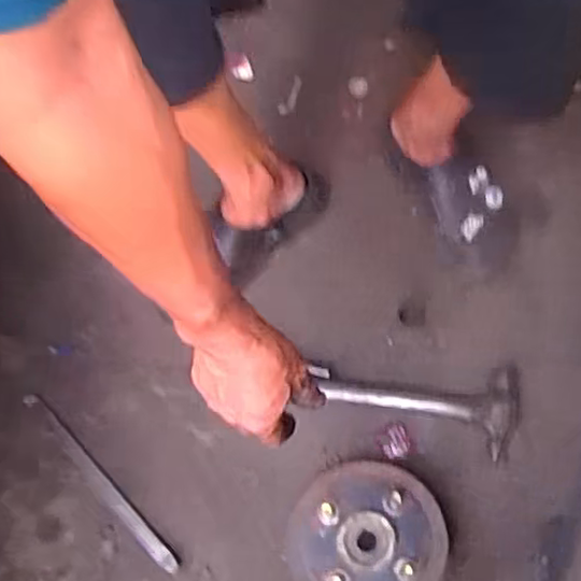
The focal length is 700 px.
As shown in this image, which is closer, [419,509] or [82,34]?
[82,34]

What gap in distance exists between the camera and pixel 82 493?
2.718 ft

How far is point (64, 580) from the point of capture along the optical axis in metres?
0.788

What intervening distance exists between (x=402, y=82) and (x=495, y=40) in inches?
14.77

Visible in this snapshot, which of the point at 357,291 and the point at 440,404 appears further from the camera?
the point at 357,291

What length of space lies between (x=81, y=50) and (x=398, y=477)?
539 mm

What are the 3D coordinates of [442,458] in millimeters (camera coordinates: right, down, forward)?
(173, 190, 768)

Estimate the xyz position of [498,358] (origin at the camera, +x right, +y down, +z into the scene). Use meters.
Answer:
(0.235, 0.077, 0.769)

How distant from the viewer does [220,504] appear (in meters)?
0.795

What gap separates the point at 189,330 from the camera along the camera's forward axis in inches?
17.81

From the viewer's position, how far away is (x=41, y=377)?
34.35 inches

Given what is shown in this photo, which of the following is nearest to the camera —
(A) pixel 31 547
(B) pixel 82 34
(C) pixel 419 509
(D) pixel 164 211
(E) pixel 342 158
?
(B) pixel 82 34

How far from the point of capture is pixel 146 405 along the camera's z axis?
830mm

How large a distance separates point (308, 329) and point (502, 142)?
1.134ft

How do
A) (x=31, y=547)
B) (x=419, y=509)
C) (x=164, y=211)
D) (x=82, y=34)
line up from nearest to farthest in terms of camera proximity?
1. (x=82, y=34)
2. (x=164, y=211)
3. (x=419, y=509)
4. (x=31, y=547)

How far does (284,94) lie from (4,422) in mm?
543

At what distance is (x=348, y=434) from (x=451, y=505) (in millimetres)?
140

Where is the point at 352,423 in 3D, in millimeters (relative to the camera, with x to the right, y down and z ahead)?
(71, 150, 777)

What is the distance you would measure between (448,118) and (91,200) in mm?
512

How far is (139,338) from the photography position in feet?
2.780

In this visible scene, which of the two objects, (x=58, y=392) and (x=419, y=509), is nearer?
(x=419, y=509)

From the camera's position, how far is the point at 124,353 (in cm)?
84.6

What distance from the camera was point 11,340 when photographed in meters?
0.877
